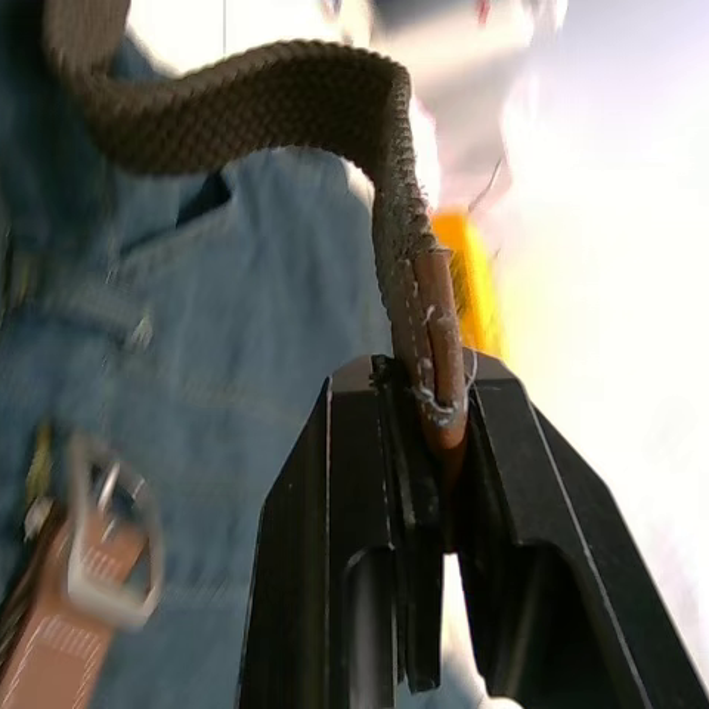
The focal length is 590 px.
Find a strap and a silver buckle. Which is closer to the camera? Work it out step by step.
Strap: pixel (306, 95), depth ≈ 12.4 cm
Silver buckle: pixel (120, 606), depth ≈ 15.8 cm
Compare the depths: 12.4 < 15.8
Closer: strap
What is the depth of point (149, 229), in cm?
21.5
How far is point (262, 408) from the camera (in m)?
0.268
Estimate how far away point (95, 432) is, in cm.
17.3
